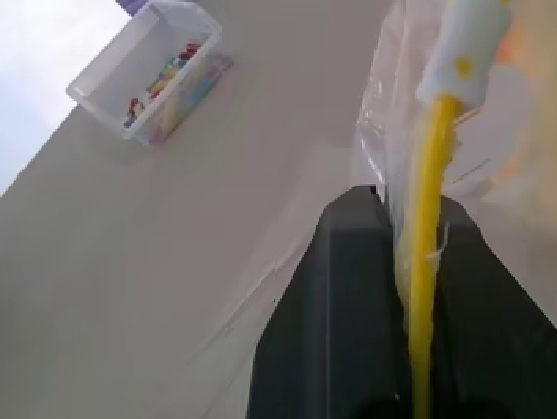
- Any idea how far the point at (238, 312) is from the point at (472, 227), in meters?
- Just about 0.204 m.
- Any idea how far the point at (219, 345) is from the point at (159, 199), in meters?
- Just about 0.139 m.
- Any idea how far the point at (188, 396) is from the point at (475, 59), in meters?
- Just about 0.221 m.
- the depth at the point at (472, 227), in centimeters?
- Around 7.2 cm.
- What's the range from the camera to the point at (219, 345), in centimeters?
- 26.4 cm from the camera.
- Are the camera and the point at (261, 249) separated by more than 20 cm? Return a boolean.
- True
